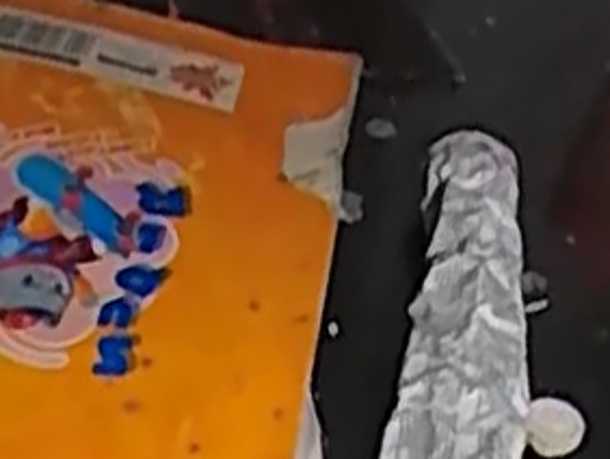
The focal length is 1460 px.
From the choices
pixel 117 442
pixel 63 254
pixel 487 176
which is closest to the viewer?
pixel 117 442

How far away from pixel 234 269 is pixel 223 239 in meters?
0.012

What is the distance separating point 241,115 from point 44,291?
101mm

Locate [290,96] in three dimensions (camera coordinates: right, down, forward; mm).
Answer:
(-5, -42, 467)

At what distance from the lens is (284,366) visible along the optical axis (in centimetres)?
37.5

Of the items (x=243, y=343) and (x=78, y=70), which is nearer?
(x=243, y=343)

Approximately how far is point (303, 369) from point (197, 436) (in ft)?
0.136

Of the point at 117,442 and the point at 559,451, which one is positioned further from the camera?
the point at 559,451

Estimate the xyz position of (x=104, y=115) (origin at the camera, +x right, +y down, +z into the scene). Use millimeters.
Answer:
(-60, -34, 432)

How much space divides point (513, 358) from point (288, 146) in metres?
0.103

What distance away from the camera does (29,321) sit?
0.372m

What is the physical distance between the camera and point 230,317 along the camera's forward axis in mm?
383

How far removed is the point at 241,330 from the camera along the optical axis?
0.382 meters

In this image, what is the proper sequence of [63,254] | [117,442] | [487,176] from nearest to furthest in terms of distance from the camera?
1. [117,442]
2. [63,254]
3. [487,176]

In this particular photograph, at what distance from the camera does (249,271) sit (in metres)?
0.395

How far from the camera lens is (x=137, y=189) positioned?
411mm

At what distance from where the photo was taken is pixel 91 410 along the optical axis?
1.153 ft

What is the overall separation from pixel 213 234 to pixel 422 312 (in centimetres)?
6.1

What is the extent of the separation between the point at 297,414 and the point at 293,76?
147mm

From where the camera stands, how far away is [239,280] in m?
0.392

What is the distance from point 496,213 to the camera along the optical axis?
42.9cm

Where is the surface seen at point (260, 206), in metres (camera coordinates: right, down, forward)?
(-0.013, -0.006, 0.417)
